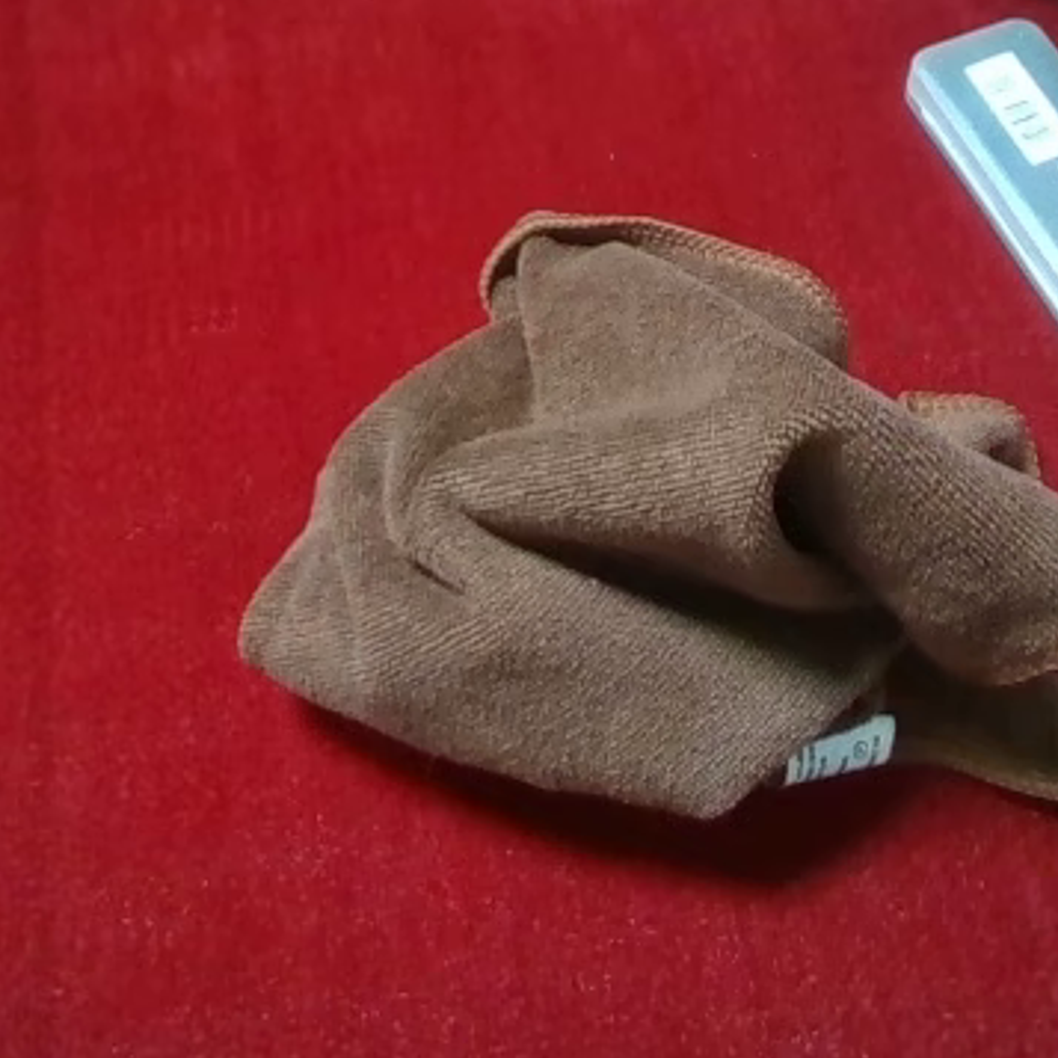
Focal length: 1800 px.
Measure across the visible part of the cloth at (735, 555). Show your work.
Actual size ~ 10.9 cm
Edges: (652, 807), (825, 289)
Apparent size = sqrt((825 - 652)**2 + (807 - 289)**2) = 546 px
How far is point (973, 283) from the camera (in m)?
0.433
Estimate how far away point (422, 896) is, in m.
0.364
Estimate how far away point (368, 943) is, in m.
0.360
